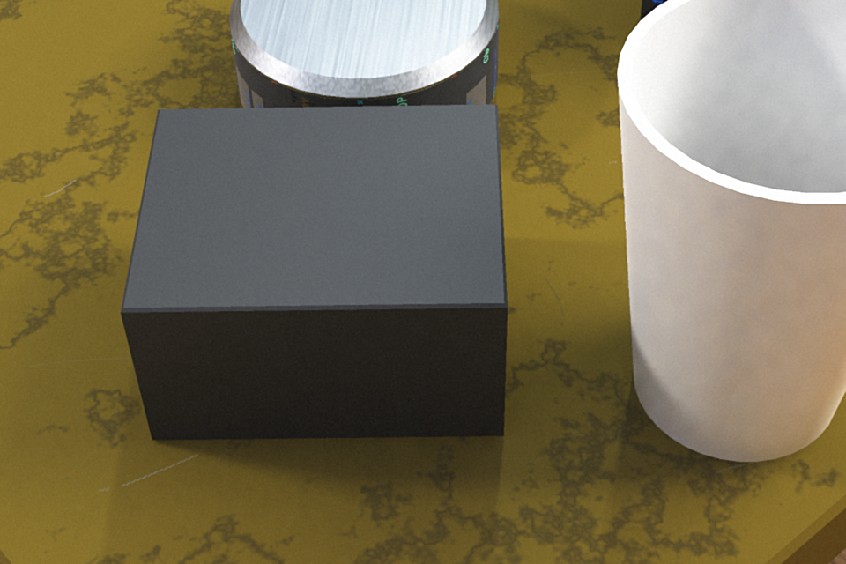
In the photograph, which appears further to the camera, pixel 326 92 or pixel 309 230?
pixel 326 92

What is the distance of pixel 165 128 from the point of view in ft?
1.35

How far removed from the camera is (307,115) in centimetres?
41.4

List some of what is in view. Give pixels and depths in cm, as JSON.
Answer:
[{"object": "can", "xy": [365, 52], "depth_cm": 46.0}]

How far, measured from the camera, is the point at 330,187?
15.53 inches

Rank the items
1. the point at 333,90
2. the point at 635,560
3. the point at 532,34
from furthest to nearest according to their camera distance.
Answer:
1. the point at 532,34
2. the point at 333,90
3. the point at 635,560

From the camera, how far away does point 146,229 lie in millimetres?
385

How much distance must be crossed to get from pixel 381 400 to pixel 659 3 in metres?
0.18

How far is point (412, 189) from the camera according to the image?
39.3 centimetres

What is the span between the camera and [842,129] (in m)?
0.38

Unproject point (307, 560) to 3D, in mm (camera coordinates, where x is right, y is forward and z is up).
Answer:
(-29, 378, -69)

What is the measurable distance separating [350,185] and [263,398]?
5.9 centimetres

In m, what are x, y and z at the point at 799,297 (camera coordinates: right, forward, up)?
(0.084, 0.338, -0.003)

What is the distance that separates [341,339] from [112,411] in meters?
0.08

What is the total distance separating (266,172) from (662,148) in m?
0.12

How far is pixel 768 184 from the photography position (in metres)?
0.40

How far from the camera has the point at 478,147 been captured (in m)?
0.40

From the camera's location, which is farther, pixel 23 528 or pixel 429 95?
pixel 429 95
